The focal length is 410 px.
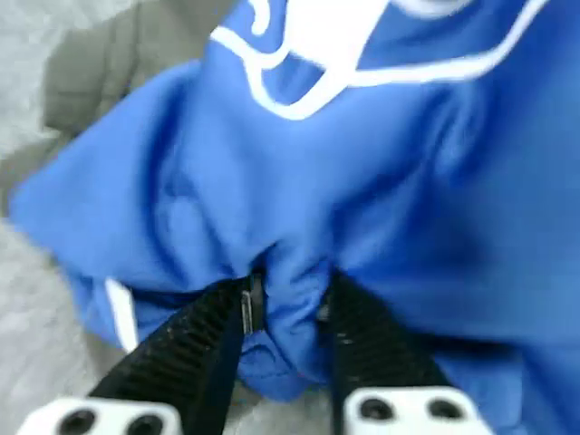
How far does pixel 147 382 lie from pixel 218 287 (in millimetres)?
34

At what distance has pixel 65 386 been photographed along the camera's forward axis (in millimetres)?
128

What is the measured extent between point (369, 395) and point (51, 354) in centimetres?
10.1

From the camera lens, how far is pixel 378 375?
84mm

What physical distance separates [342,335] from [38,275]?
0.094 metres

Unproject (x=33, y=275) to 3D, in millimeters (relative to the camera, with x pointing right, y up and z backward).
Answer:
(-75, -19, -126)

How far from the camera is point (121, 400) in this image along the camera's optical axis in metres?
0.078

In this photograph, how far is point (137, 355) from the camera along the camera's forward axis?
0.298ft

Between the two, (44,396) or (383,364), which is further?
(44,396)

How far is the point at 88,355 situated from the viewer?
0.129 meters

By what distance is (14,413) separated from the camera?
127 mm

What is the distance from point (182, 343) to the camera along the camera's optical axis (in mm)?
95

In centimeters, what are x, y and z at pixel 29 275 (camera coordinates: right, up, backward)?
(-7.6, -1.9, -12.6)

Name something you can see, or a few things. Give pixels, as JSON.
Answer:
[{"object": "blue shirt", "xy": [380, 181]}]

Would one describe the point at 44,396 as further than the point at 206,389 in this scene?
Yes

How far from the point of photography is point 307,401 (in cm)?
13.8

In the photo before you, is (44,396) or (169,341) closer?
(169,341)

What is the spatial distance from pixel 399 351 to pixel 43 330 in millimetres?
105
